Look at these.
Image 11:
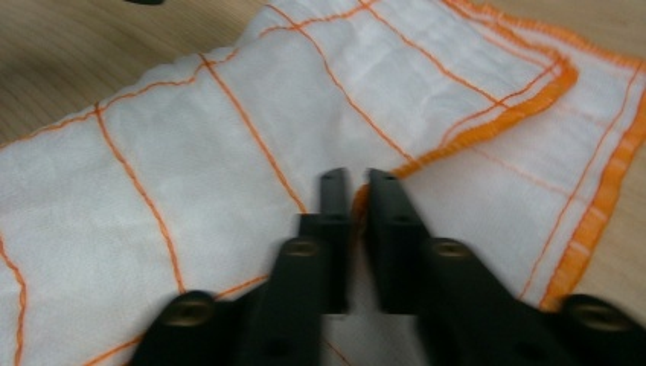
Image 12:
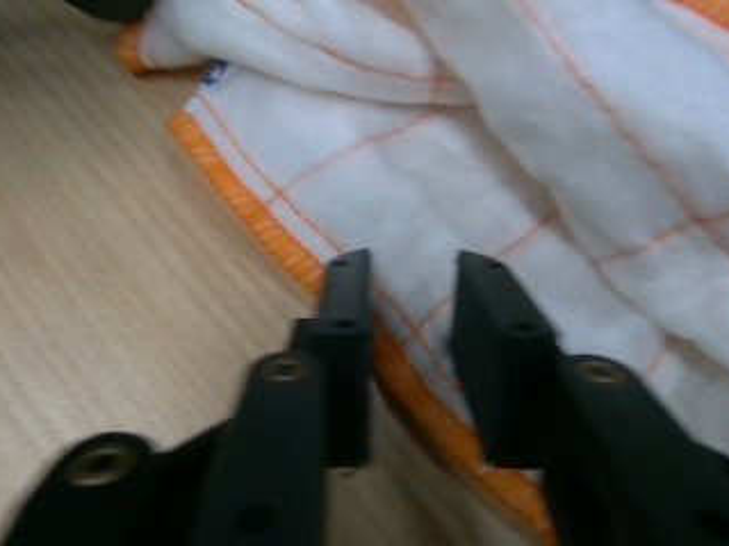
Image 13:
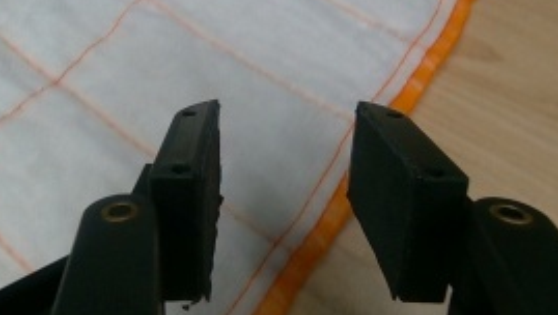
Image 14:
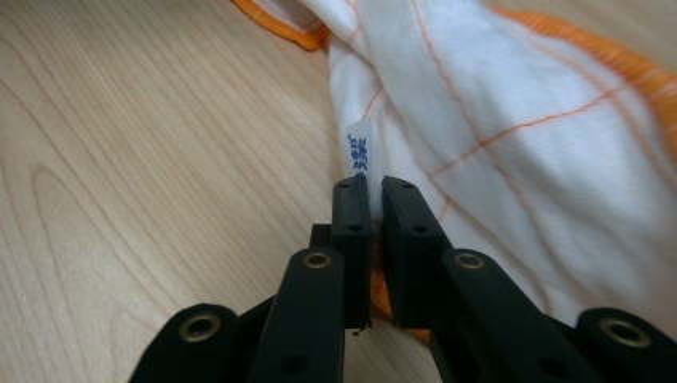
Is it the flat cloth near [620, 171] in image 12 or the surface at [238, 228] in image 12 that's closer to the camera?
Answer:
flat cloth near [620, 171] in image 12
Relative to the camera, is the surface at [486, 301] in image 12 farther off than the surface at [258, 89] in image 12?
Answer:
nope
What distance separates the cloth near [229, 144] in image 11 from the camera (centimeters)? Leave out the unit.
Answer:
13.5
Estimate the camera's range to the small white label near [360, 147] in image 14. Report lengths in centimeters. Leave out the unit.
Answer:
10.1
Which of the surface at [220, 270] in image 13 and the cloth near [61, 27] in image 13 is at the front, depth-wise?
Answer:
surface at [220, 270] in image 13
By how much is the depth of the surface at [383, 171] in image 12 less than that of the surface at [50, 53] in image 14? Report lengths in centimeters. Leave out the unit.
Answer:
2.9
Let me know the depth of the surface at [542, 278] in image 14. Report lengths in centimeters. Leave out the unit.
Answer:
9.3
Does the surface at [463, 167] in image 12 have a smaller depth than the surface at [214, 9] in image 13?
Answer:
yep
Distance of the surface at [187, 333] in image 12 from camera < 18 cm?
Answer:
yep
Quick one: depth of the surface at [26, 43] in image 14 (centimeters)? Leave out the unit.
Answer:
13.9
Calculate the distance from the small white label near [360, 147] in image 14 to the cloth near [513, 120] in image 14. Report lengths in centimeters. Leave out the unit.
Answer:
4.0
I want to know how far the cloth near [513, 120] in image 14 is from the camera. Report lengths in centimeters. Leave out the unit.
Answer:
8.0
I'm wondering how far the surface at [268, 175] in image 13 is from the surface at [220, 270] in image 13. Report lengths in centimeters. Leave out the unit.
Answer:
3.2
